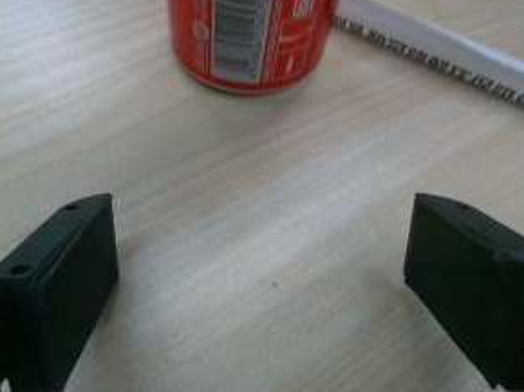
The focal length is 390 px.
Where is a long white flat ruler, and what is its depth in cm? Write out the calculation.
Position in the image: (485, 67)
Edge pixels: (473, 84), (488, 46)
Size in pixels = sqrt((488 - 473)^2 + (84 - 46)^2) = 41 px
Actual size ≈ 1.4 cm
Depth = focal length * actual size / size in pixels = 390 * 1.4 / 41 = 13.3 cm
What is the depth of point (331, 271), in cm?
10.9
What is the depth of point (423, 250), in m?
0.086
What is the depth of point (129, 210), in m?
0.114
